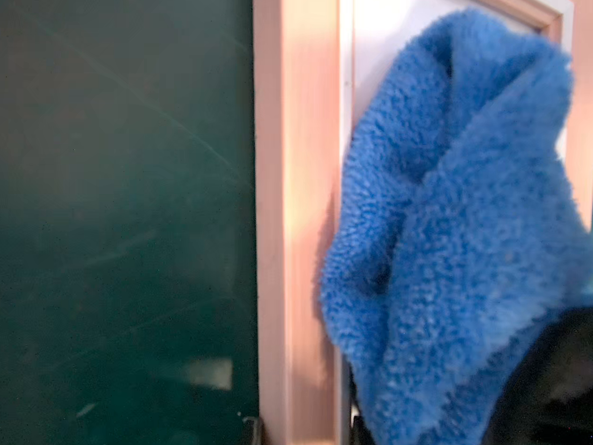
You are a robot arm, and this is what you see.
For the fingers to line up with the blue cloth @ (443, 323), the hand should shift 1 inch to the right.
